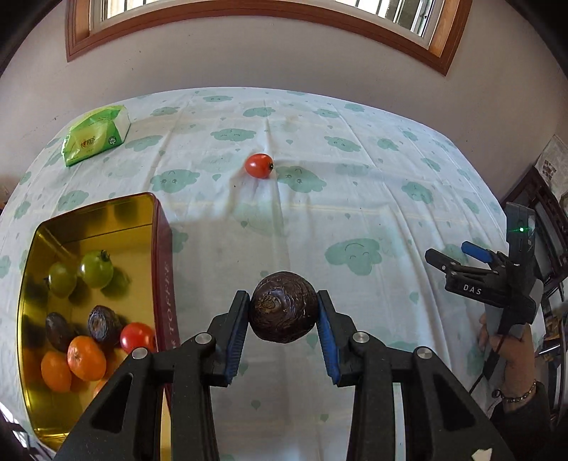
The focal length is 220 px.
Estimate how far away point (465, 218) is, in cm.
30.8
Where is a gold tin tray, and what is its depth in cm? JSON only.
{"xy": [131, 226], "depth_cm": 19.2}
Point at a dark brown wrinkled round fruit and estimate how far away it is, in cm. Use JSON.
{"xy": [283, 311], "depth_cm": 10.4}
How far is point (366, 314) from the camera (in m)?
0.19
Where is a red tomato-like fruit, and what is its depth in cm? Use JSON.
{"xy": [259, 165], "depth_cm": 25.0}
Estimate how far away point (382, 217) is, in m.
0.26
